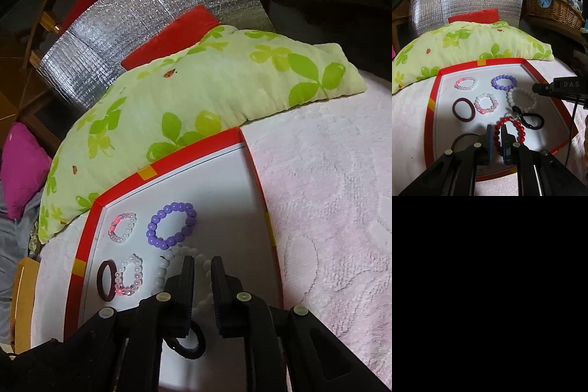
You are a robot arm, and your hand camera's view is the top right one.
camera-to-pixel [422, 63] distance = 0.224 m
far object pixel [543, 56] vs pixel [478, 45] = pixel [543, 56]
pixel [497, 119] distance from lens = 0.159 m
front-most of pixel [472, 111], pixel [449, 33] = pixel [472, 111]
measured depth of pixel [562, 58] = 0.582 m
real distance pixel [449, 33] to pixel [422, 63] = 0.145 m
